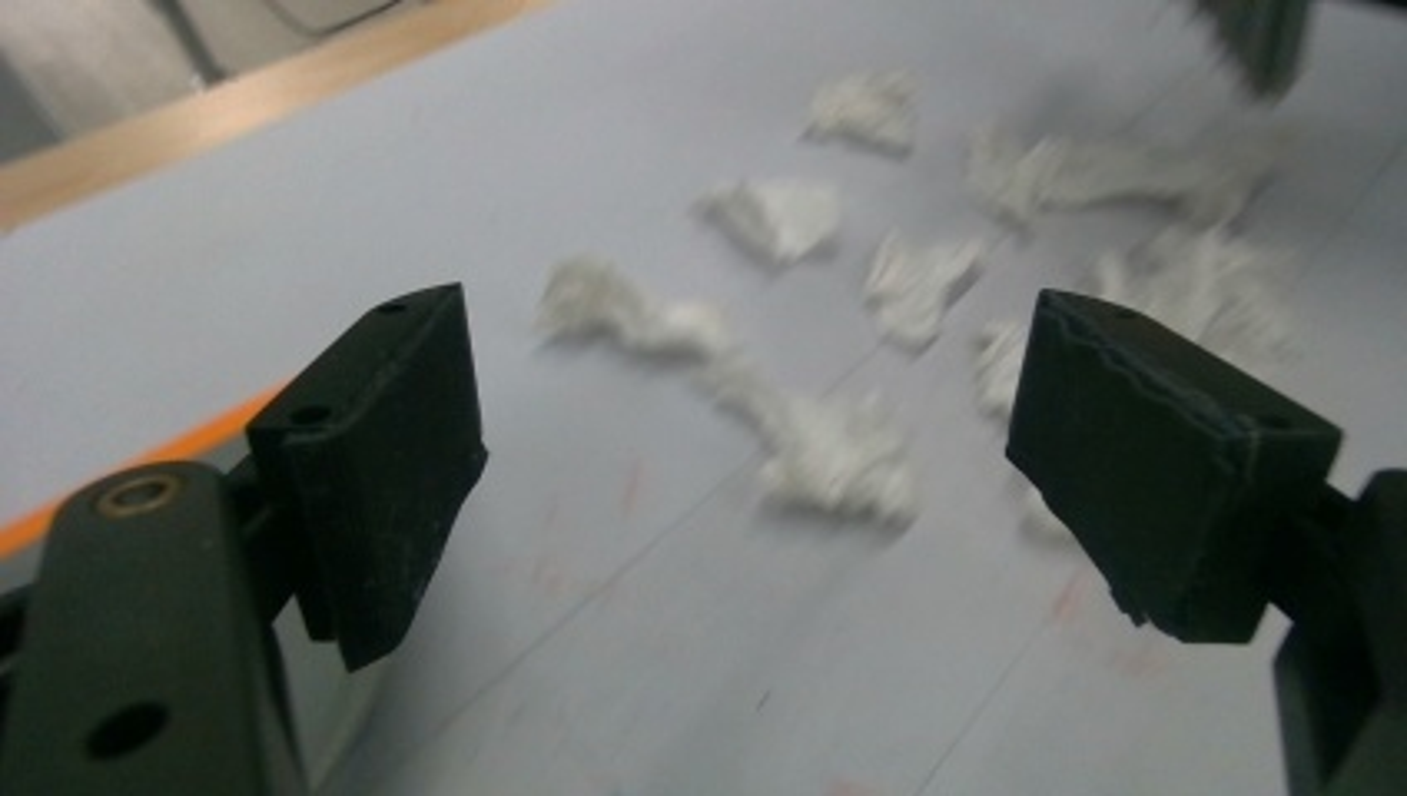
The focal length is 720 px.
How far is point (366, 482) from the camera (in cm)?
7.4
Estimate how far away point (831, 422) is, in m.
0.235
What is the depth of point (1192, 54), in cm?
37.4
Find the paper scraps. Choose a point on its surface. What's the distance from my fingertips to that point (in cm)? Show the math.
Where the fingertips would meet: at (735, 367), depth ≈ 10.8 cm
Paper scraps: at (781, 213), depth ≈ 29.4 cm
Forward = object depth - fingertip depth = 29.4 - 10.8 = 18.6 cm
Right of the fingertips ≈ 2.7 cm
Down from the fingertips ≈ -7.1 cm
Straight-line distance = √(forward² + right² + down²) = √(18.6² + 2.7² + (-7.1)²) = 20.1 cm
